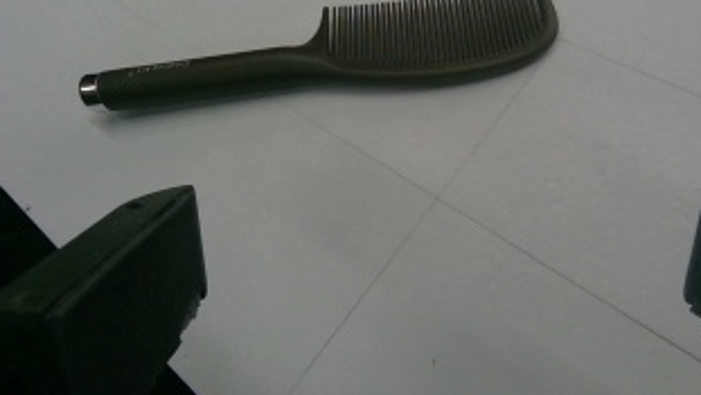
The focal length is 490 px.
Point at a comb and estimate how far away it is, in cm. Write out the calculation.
Position in the image: (370, 44)
Edges: (80, 81), (556, 20)
Apparent size = sqrt((556 - 80)**2 + (81 - 20)**2) = 480 px
True size ~ 21.8 cm
Depth = focal length * true size / apparent size = 490 * 21.8 / 480 = 22.3 cm
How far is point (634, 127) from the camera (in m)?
0.192
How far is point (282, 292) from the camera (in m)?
0.187
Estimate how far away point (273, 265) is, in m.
0.192
